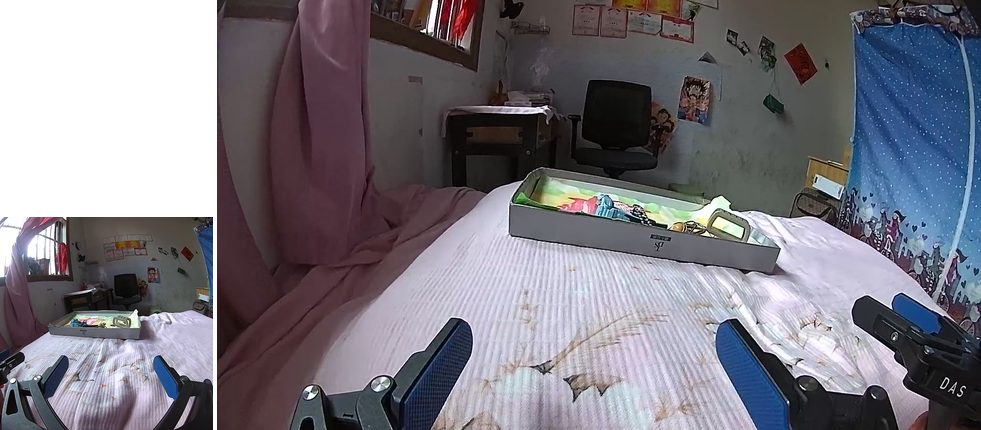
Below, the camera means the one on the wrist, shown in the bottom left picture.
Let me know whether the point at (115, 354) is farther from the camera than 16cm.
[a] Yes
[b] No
a
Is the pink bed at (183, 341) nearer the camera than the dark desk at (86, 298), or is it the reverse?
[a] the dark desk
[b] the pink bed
b
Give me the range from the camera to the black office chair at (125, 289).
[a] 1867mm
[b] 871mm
a
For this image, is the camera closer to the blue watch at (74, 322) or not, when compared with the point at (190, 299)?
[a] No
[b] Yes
b
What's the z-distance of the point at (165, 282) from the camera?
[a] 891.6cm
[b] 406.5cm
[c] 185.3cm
c
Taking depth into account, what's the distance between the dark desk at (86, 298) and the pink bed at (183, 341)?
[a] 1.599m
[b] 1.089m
b
